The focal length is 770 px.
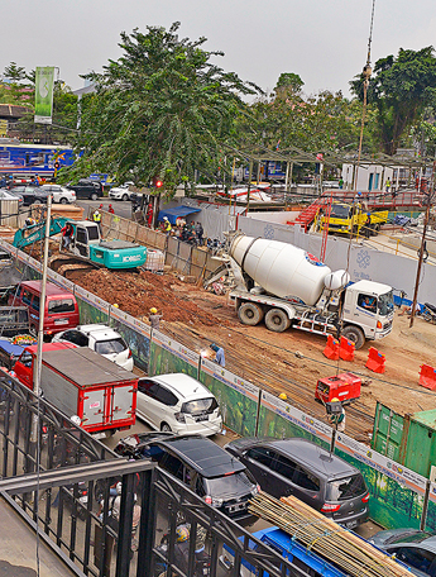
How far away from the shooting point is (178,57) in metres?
46.4

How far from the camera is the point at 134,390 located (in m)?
18.7

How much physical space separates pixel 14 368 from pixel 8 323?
4521 mm

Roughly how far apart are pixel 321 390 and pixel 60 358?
718 centimetres

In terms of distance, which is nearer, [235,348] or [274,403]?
[274,403]

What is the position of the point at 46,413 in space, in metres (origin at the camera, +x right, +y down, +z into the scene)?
(-2.00, 1.44, 8.89)

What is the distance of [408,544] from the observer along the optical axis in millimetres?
12548

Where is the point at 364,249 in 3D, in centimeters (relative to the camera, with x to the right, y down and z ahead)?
(681, -178, 3598)

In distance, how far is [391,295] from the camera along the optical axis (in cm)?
2742

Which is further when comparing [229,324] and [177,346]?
[229,324]

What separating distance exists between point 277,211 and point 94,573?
49.4 m

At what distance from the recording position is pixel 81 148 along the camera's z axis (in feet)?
181

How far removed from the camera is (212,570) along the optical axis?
249 inches

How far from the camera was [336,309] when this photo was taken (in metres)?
27.9

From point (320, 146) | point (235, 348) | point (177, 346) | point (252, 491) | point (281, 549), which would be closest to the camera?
point (281, 549)

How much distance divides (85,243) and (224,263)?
262 inches

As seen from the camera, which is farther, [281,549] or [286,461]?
[286,461]

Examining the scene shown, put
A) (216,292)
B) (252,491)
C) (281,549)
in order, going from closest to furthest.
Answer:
1. (281,549)
2. (252,491)
3. (216,292)

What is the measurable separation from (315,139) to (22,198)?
115 feet

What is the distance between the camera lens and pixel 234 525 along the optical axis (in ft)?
20.2

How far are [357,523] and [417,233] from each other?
38.9m

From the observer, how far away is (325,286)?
92.0 feet

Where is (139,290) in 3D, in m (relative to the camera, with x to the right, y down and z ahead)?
(-3.32, 0.09, 32.77)
